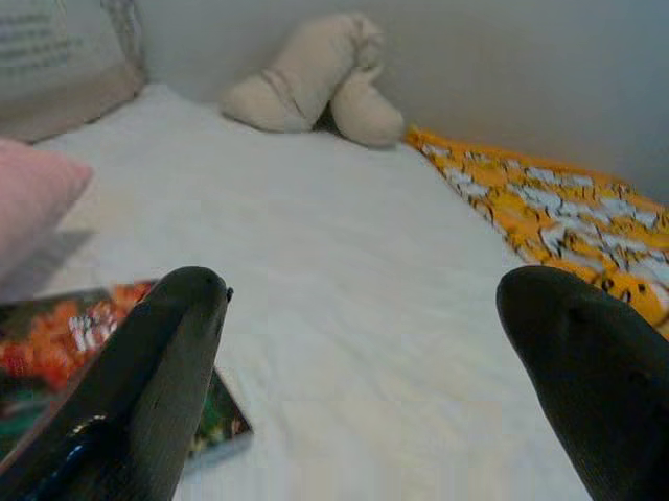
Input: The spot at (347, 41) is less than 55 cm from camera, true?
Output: Nope.
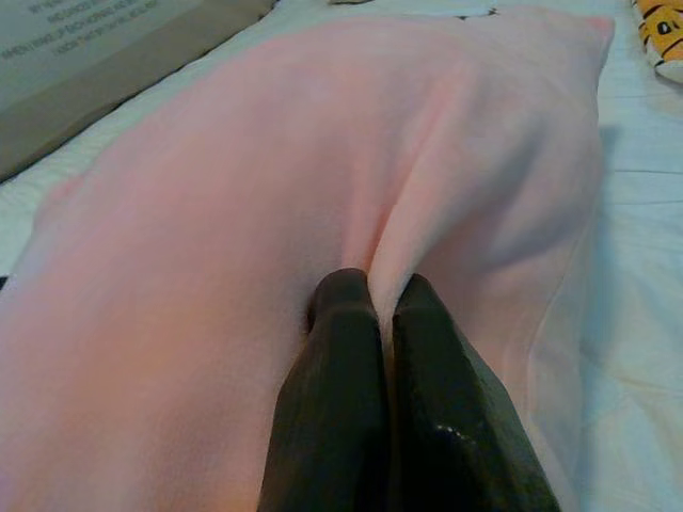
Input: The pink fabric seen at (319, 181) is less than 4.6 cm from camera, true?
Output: Nope.
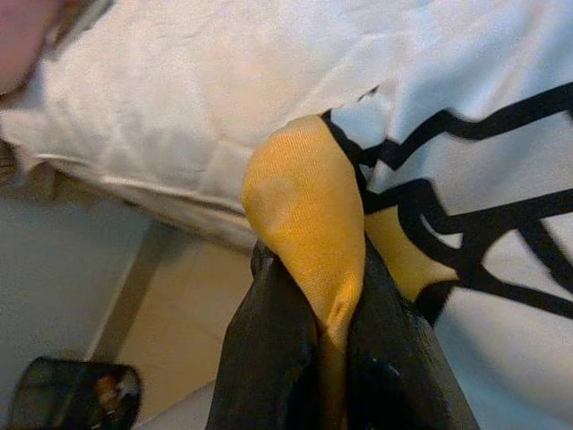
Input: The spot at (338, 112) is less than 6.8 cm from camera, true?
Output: Nope.
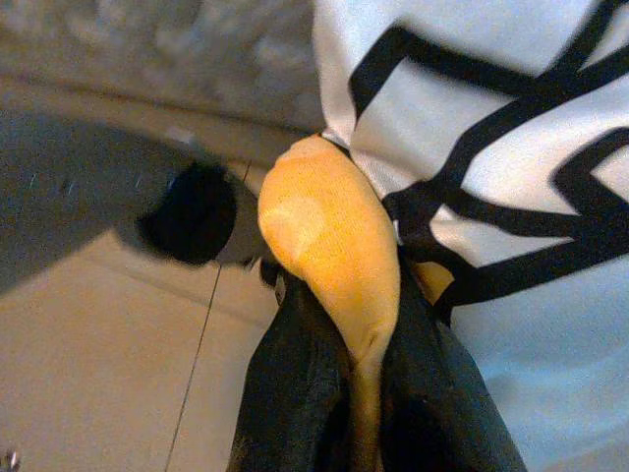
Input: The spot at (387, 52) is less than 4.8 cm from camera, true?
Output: Nope.
